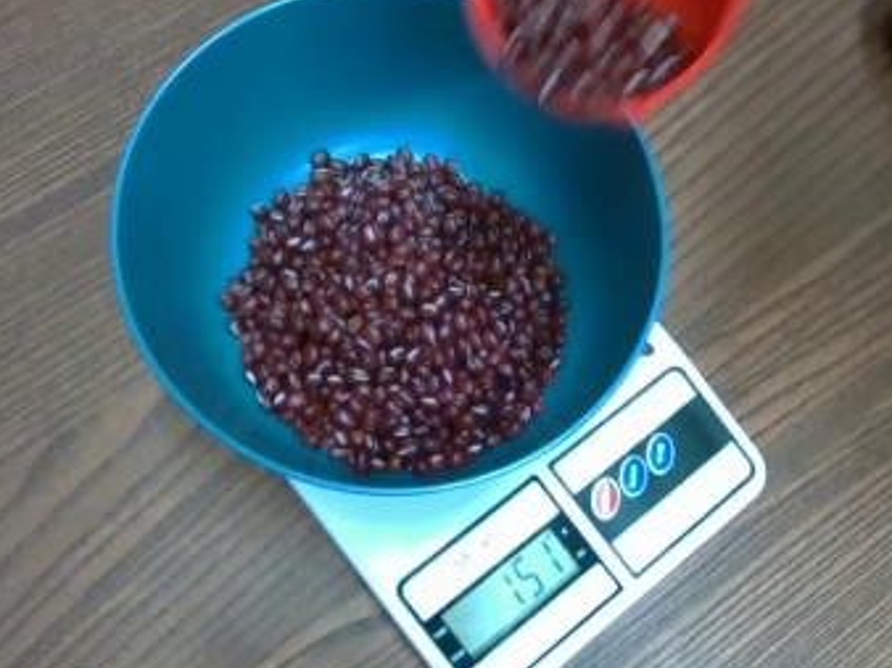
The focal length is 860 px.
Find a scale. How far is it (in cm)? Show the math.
Position in the image: (513, 561)
Endpoints: (385, 609), (697, 374)
Size in the image = √((697 − 385)² + (609 − 374)²) = 391 px
True size ≈ 15.2 cm
Distance = focal length × true size ÷ size in the image = 860 × 15.2 ÷ 391 = 33.4 cm
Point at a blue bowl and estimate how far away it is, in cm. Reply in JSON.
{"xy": [347, 72], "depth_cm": 30.3}
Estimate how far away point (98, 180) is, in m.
0.36
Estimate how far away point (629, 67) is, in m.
0.19
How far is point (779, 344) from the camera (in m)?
0.38
